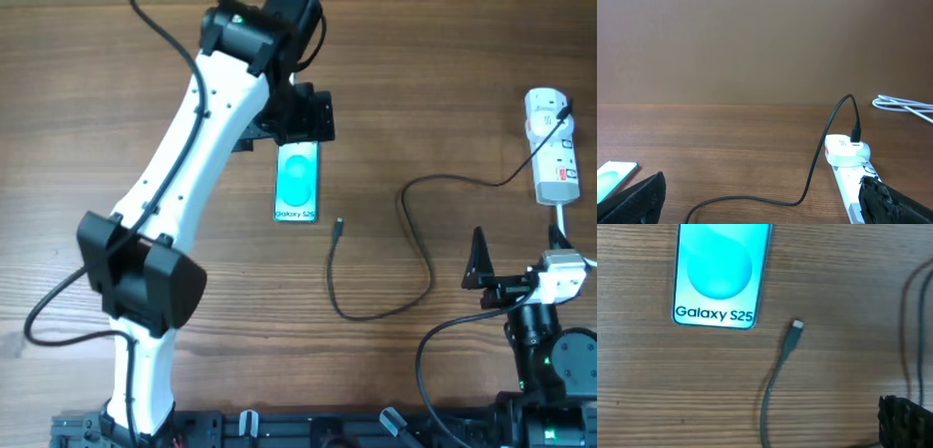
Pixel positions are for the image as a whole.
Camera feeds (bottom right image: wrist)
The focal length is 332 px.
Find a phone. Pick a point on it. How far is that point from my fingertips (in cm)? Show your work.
Where the fingertips would meet: pixel (729, 413), depth: about 9.5 cm
Phone: pixel (726, 231), depth: about 25.1 cm
Forward = object depth - fingertip depth = 25.1 - 9.5 = 15.6 cm
Right of the fingertips: about -0.3 cm
Down from the fingertips: about -8.2 cm
Straight-line distance = sqrt(forward^2 + right^2 + down^2) = sqrt(15.6^2 + (-0.3)^2 + (-8.2)^2) = 17.6 cm
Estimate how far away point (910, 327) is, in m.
0.307
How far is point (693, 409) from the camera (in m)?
0.316
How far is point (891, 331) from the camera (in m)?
0.307
